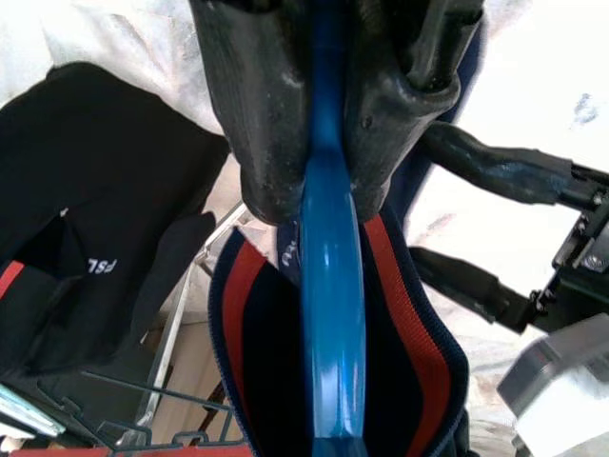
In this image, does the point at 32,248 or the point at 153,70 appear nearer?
the point at 32,248

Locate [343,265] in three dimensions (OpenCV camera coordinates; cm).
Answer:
(0.7, 0.5, 6.8)

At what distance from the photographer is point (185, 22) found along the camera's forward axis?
842 millimetres

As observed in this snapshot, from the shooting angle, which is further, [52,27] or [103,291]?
[52,27]

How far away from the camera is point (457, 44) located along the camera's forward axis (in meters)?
0.056

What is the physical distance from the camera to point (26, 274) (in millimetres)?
459

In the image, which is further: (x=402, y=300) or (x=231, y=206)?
(x=231, y=206)

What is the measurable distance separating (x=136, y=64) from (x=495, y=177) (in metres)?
1.003

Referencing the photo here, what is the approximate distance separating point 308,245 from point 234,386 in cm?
4.6

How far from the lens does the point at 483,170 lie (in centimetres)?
16.1

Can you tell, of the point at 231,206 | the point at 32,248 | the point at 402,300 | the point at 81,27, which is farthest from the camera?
the point at 231,206

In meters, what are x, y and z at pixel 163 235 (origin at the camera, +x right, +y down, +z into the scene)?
(-0.227, 0.000, 0.602)

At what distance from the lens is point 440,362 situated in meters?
0.099

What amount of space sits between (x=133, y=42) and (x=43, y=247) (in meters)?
0.605

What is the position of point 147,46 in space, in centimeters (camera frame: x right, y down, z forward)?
(-37.7, -45.1, 89.4)

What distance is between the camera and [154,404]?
2.413 ft

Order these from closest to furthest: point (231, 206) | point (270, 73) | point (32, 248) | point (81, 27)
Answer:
1. point (270, 73)
2. point (32, 248)
3. point (81, 27)
4. point (231, 206)

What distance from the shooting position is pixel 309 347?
7.0cm

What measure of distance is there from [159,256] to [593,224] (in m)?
0.558

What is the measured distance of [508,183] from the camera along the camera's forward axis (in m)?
0.159

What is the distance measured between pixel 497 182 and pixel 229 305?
125 millimetres

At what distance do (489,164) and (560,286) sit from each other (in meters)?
0.064

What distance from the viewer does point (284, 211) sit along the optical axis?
84 mm
